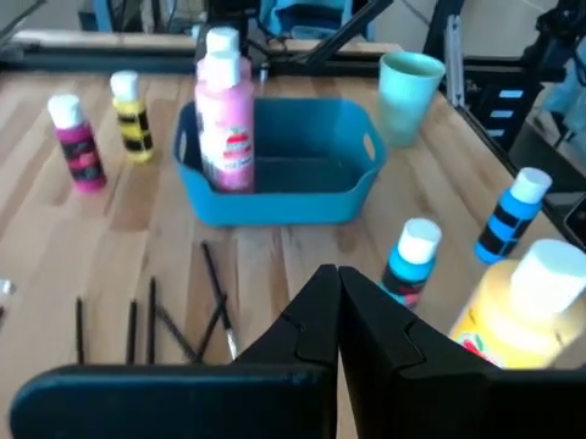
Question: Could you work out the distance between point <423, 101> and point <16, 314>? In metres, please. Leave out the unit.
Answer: 0.479

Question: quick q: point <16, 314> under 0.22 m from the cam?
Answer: Nope.

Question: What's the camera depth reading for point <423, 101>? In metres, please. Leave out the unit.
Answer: 0.494

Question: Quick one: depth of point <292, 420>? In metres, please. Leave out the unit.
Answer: 0.035

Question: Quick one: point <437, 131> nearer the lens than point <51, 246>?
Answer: Nope.

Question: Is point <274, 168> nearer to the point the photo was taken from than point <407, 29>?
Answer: Yep.

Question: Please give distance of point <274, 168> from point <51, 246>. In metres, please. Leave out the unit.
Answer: 0.246

